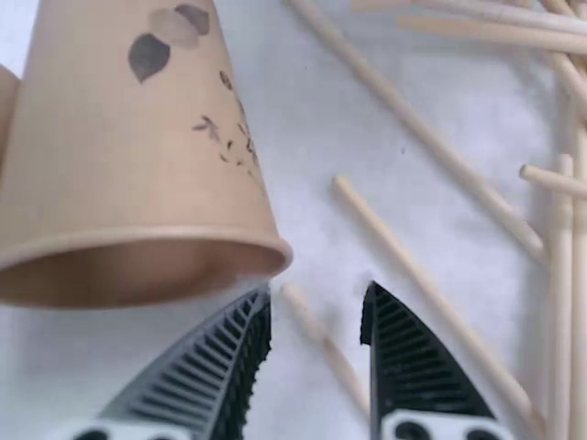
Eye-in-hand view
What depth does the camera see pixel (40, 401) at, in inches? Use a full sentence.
Pixel (40, 401) lies at roughly 5.7 in from the camera.

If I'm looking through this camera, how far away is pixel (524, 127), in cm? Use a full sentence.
The range from the camera to pixel (524, 127) is 14.7 cm.

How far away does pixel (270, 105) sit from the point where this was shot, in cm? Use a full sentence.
Pixel (270, 105) is at a depth of 15.6 cm.

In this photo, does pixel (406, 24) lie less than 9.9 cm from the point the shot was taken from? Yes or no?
No.

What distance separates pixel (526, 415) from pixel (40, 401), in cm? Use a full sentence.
Pixel (40, 401) lies at a distance from pixel (526, 415) of about 16.2 cm.

